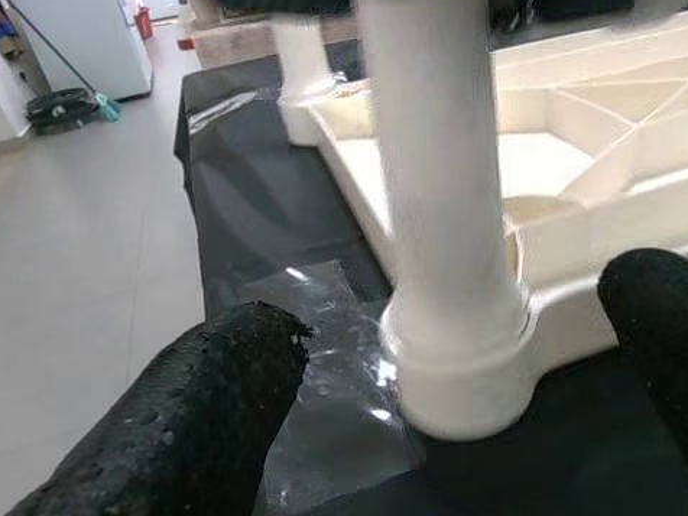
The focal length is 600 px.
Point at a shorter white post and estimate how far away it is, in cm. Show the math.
Location: (308, 81)
Edge pixels: (283, 81), (334, 78)
Span in pixels = √((334 - 283)² + (81 - 78)²) = 51 px
True span ≈ 3.9 cm
Distance from the camera = focal length · true span / span in pixels = 600 · 3.9 / 51 = 45.9 cm
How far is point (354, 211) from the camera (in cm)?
36.7
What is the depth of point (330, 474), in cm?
20.4
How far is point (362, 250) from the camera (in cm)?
33.4
